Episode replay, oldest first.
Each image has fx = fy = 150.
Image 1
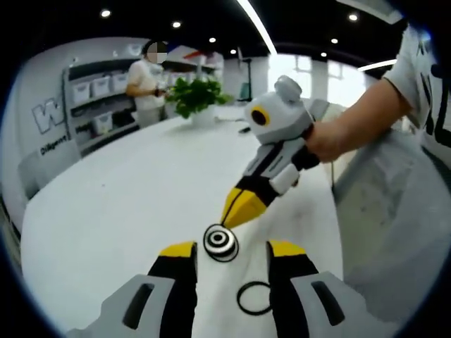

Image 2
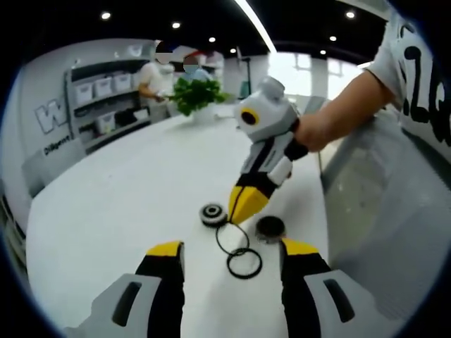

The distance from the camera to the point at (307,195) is 27 cm.
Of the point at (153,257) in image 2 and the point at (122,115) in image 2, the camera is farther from the point at (122,115) in image 2.
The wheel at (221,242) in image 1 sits 18 cm from the camera.
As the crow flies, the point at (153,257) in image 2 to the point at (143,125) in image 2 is 280 cm.
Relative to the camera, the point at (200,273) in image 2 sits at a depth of 16 cm.
